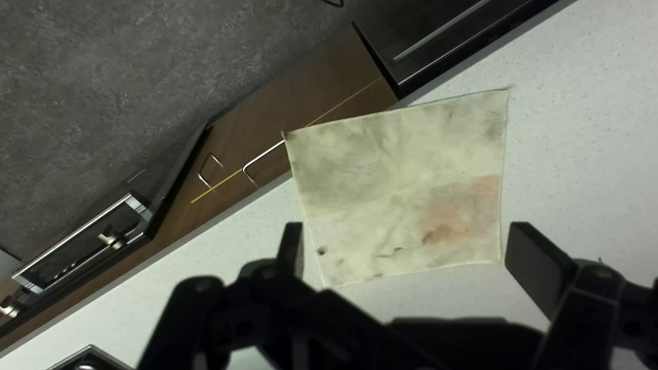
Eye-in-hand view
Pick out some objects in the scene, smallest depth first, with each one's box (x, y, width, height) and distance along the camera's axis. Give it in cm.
- stained beige cloth: [285, 91, 223, 196]; 54.5 cm
- brown wooden cabinet: [0, 27, 396, 323]; 81.2 cm

